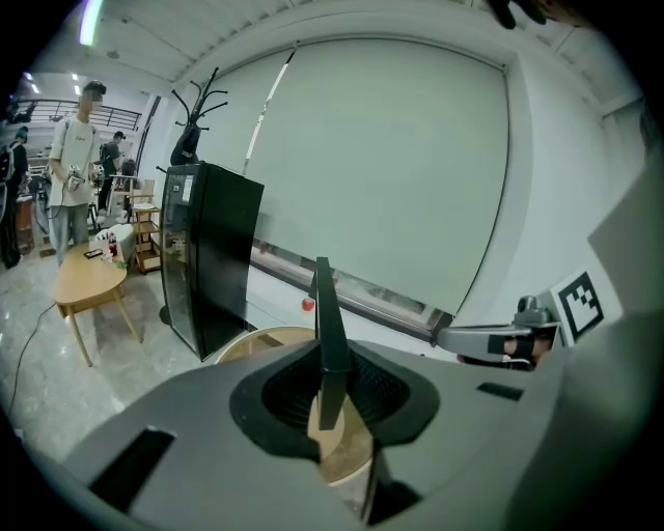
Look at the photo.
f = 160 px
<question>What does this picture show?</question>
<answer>A fisheye view over a grey gripper in a bright indoor space, with a tall black cabinet, a coat rack, a large covered window, wooden tables and a few people standing on the left.</answer>
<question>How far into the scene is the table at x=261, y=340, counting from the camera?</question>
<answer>62.0 cm.</answer>
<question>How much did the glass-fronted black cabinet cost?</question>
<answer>Can't tell from the photo.</answer>
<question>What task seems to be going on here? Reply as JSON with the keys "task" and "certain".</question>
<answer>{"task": "a gripper is being held or moved near a round wooden table, but the exact task is unclear", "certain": false}</answer>
